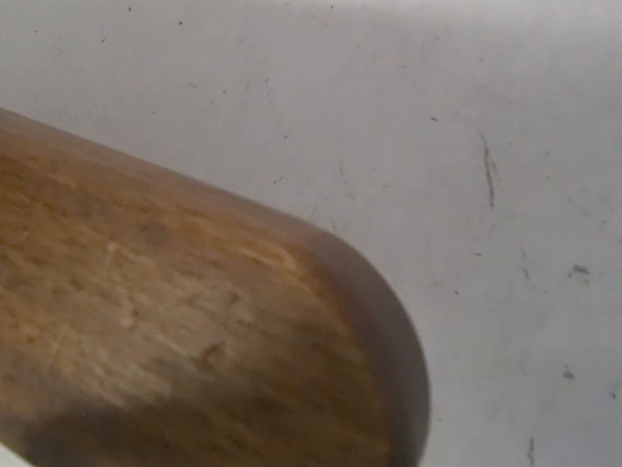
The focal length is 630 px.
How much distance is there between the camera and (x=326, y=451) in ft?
0.277

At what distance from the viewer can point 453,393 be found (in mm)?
161

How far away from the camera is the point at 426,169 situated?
16.8cm

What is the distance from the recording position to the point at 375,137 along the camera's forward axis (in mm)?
171

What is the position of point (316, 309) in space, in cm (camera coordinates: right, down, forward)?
(0.0, 0.9, 8.4)

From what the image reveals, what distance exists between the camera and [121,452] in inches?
3.65

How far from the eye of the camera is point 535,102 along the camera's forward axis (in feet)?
0.538

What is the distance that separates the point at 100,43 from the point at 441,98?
0.106 m

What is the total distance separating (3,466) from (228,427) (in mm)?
134

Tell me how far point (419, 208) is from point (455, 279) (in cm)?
1.8

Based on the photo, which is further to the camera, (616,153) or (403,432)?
(616,153)

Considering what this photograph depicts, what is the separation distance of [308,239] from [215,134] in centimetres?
10.0

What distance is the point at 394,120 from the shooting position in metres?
0.170

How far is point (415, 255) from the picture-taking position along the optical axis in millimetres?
166

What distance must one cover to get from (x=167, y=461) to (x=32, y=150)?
0.050 metres

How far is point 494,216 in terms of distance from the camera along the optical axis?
0.163 metres

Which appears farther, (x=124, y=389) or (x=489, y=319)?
(x=489, y=319)

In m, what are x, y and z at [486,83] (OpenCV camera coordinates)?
(0.041, -0.035, 0.167)

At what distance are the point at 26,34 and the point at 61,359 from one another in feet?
0.481

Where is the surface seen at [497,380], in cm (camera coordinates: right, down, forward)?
(4.0, 3.0, 16.0)

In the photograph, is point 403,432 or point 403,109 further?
point 403,109
